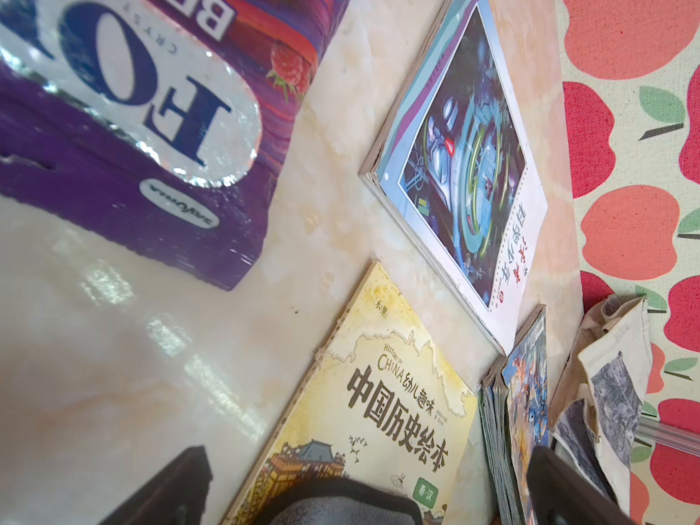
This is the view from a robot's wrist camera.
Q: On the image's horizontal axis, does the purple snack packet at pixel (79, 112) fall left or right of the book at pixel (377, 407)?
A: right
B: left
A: B
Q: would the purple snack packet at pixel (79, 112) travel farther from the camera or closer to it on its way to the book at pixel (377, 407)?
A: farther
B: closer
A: A
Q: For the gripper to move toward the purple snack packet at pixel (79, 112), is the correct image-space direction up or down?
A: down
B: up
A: B
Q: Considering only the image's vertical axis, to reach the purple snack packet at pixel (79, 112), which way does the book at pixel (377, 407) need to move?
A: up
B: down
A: A
